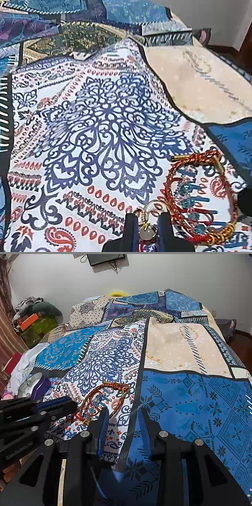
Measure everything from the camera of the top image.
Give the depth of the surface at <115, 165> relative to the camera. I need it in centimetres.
15.0 cm
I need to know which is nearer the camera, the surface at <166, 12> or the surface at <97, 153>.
The surface at <97, 153>
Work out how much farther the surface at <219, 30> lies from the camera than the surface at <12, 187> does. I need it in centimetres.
177.3 cm
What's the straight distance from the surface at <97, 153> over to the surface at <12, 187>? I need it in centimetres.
6.6 cm
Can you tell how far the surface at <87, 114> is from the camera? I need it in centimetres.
17.8 cm
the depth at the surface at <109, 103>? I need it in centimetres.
18.8 cm
